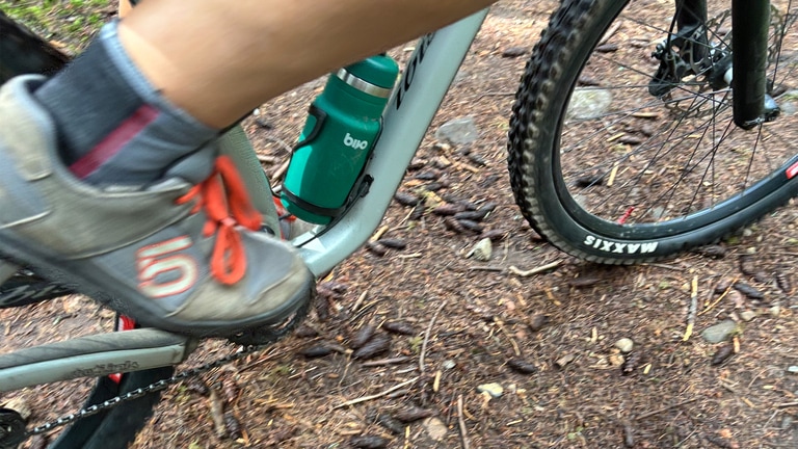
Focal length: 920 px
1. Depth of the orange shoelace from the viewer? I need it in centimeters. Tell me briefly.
The orange shoelace is at a depth of 72.9 cm.
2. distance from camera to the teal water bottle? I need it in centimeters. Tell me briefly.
The teal water bottle has a depth from the camera of 85.1 cm.
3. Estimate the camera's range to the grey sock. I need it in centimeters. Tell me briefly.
Seen from the camera, the grey sock lies at a depth of 62.5 cm.
